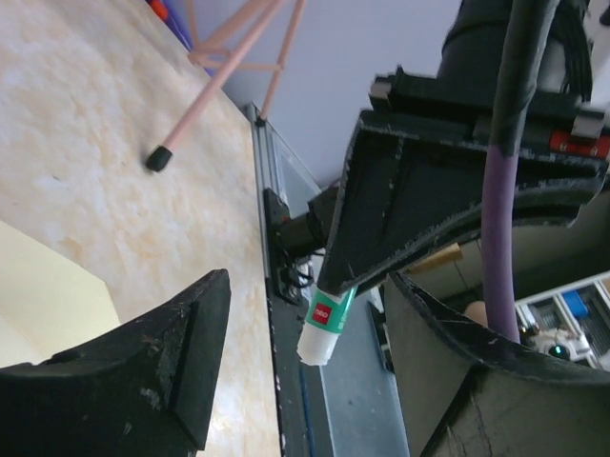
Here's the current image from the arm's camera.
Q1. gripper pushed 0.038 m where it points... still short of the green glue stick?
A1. No

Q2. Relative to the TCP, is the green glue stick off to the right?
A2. Yes

